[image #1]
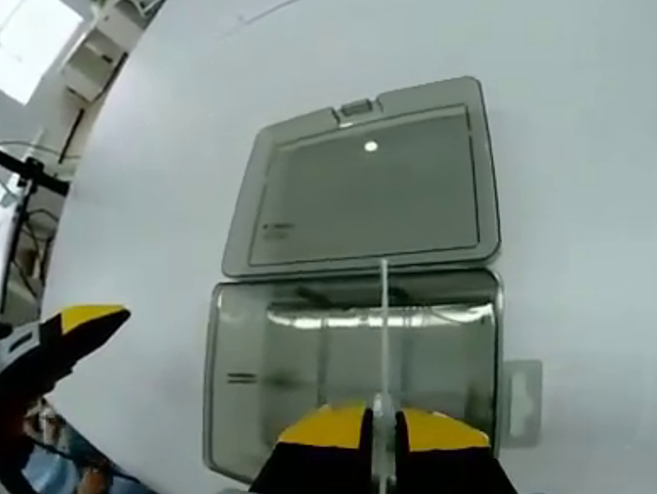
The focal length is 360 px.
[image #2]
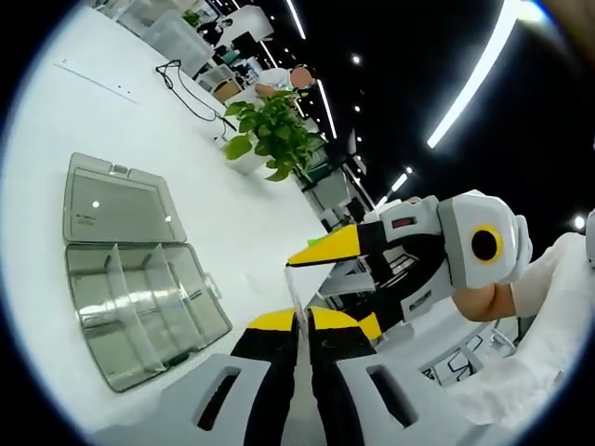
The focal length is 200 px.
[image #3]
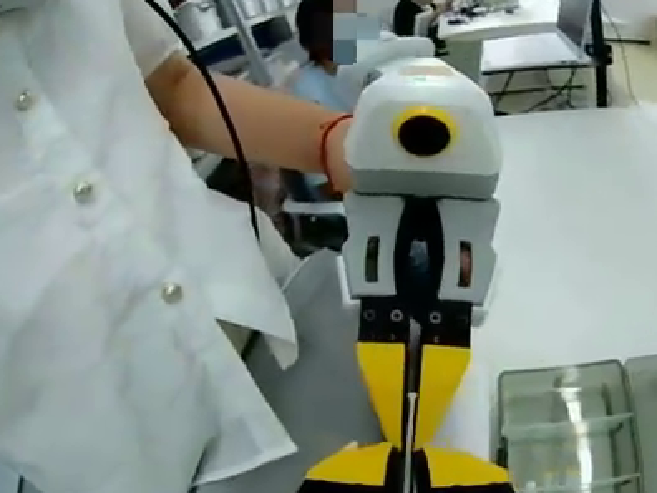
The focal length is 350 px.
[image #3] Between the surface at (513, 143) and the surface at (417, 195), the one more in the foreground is the surface at (417, 195).
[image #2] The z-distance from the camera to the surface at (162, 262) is 6.8 inches.
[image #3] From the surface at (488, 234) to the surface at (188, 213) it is 7.6 inches.
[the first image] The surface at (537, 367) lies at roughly 4.6 inches from the camera.
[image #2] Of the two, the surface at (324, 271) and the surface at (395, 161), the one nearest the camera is the surface at (324, 271).
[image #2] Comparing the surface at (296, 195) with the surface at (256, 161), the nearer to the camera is the surface at (256, 161).
